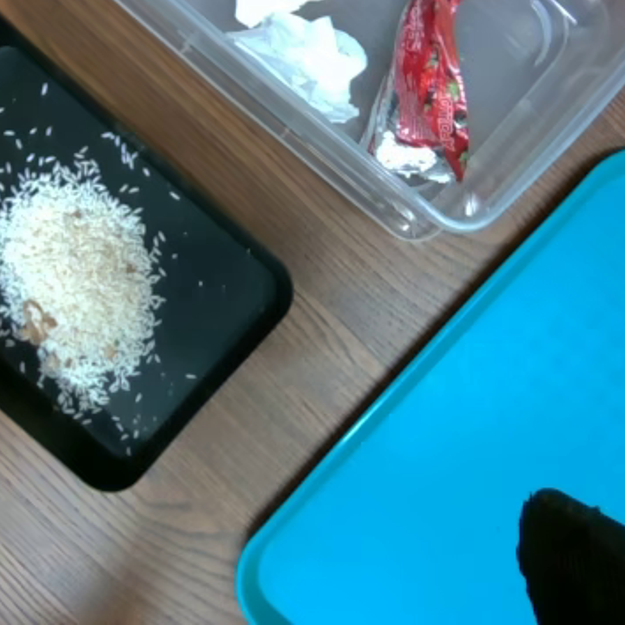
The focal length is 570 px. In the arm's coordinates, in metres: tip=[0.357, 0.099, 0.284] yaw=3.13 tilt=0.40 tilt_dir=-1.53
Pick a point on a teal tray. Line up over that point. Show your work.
Teal tray: pixel (606, 386)
Spot straight below the gripper: (259, 335)
Error right in the picture ~ 0.230 m
Error up in the picture ~ -0.032 m
Picture right, in the arm's axes = (cos(yaw), sin(yaw)) = (cos(3.13), sin(3.13)) = (-1.000, 0.012)
Picture up, in the arm's axes = (-sin(yaw), cos(yaw)) = (-0.012, -1.000)
Move = error right * picture right + error up * picture up = 0.230 * (-1.000, 0.012) + (-0.032) * (-0.012, -1.000) = (-0.230, 0.035) m
Goal = tip + move = (0.357, 0.099) + (-0.230, 0.035) = (0.127, 0.134) m
Distance to move = sqrt((-0.230)**2 + 0.035**2) = 0.233 m
Lined up before moving (within 0.02 m)? 0.233 >= 0.02, so no
